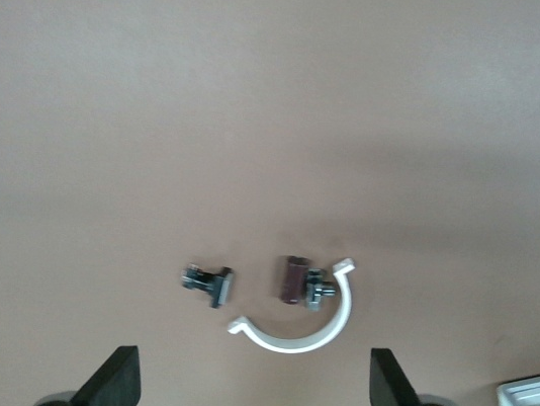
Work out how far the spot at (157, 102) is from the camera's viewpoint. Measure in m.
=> about 0.495 m
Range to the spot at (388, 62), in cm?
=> about 47.6 cm
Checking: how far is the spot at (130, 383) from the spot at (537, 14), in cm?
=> about 56.1 cm
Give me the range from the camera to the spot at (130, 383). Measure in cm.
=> about 14.3 cm
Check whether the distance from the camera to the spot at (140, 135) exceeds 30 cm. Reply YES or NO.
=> YES
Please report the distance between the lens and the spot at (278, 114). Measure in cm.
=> about 49.5 cm
